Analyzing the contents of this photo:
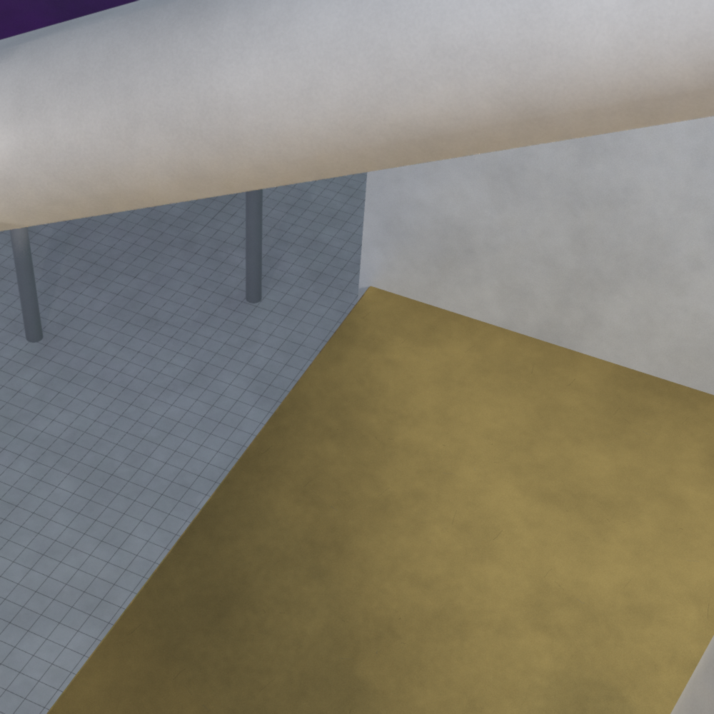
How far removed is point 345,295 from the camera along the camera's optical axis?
216.5 cm

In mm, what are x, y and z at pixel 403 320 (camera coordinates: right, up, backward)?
(42, 33, -1094)

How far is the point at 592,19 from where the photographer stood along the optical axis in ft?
0.904

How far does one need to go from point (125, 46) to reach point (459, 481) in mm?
641

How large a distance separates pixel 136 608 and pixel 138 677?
5.6cm

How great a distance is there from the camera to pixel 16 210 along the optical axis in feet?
1.311

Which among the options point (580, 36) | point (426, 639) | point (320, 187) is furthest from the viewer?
point (320, 187)

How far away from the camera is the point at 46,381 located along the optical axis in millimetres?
1949

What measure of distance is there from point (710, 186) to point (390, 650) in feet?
1.393

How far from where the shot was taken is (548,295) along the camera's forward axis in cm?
105.2

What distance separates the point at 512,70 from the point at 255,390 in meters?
1.689

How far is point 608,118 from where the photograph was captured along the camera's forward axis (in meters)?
0.295

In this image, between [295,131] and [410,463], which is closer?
[295,131]

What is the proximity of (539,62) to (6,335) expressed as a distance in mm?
1853

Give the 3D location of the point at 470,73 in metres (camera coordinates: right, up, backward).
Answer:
(0.027, 0.069, -0.295)

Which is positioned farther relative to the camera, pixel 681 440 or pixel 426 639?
pixel 681 440

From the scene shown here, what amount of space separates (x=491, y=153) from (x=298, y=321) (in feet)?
3.720

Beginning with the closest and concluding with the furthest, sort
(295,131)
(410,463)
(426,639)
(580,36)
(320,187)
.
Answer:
(580,36) < (295,131) < (426,639) < (410,463) < (320,187)

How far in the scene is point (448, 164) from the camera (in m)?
1.017

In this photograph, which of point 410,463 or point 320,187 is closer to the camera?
point 410,463

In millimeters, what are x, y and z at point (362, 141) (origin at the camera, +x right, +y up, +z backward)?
(1, 57, -323)

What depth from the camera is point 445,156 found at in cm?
32.5

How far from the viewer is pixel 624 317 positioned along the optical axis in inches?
40.66
